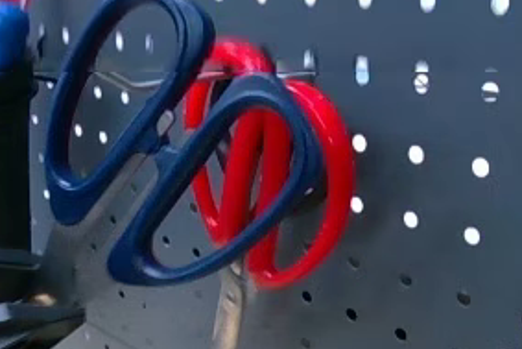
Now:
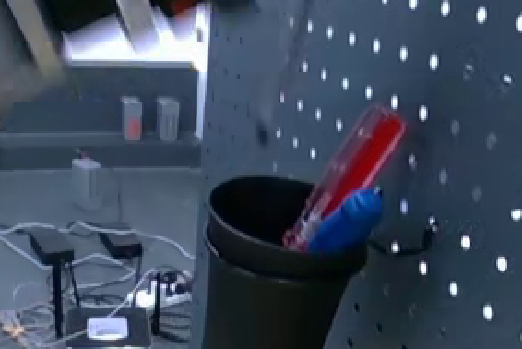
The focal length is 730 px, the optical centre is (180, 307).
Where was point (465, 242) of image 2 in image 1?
[120, 42]
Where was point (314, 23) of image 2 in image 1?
out of view
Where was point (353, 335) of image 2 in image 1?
hidden
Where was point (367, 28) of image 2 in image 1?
out of view
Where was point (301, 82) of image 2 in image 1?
out of view
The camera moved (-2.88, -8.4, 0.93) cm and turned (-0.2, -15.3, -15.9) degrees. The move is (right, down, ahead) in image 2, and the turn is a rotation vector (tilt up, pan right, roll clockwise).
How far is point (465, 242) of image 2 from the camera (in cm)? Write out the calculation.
In image 1: (120, 42)
Lens distortion: small
With the camera's turn undone = (120, 42) rotated by (0.2, 15.3, 15.9) degrees = (393, 53)
Disparity in y = 53 − 242 = -189 px
Pixels from centre = 53 − 307 = -254 px
Depth = (focal length × move down − pixels from centre × move ahead) ÷ disparity = (730 × (-8.4) − (-254) × 0.93) ÷ (-189) = (-6132 − (-236.22)) ÷ (-189) = -5895.78 ÷ (-189) = 31.2 cm
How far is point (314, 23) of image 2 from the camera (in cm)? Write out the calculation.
In image 1: out of view, so can't triangulate
Depth by eye ≈ 39.6 cm
